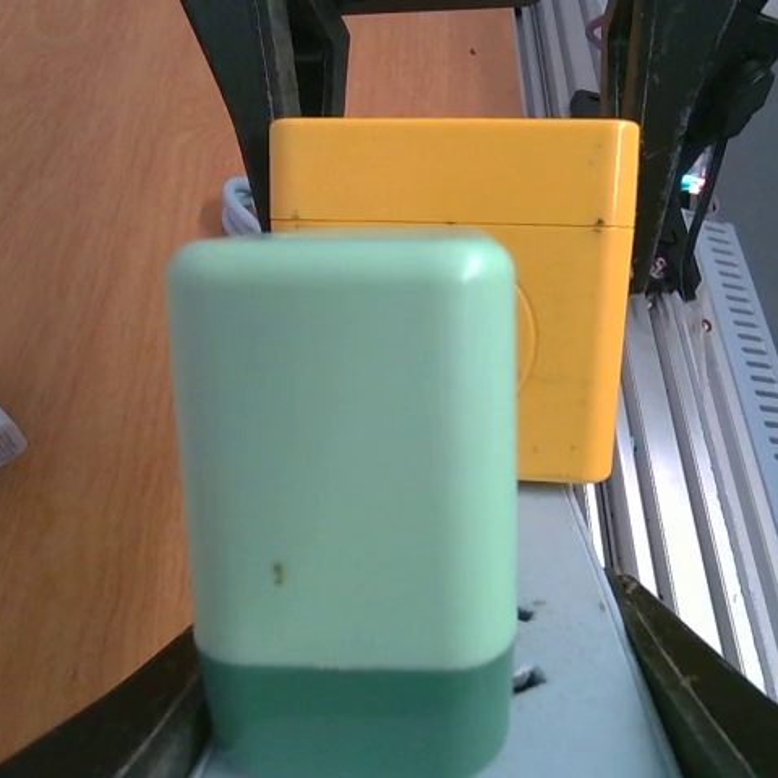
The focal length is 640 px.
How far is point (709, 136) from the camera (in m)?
0.387
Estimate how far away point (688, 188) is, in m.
0.471
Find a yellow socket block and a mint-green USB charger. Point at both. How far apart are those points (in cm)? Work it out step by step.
Yellow socket block: pixel (548, 185), depth ~ 9.3 cm
Mint-green USB charger: pixel (342, 363), depth ~ 5.7 cm
Difference across the image ~ 3.7 cm
Depth difference = 9.3 - 5.7 = 3.6 cm
Distance = sqrt(difference across the image**2 + depth difference**2) = sqrt(3.7**2 + 3.6**2) = 5.2 cm
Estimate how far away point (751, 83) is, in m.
0.350
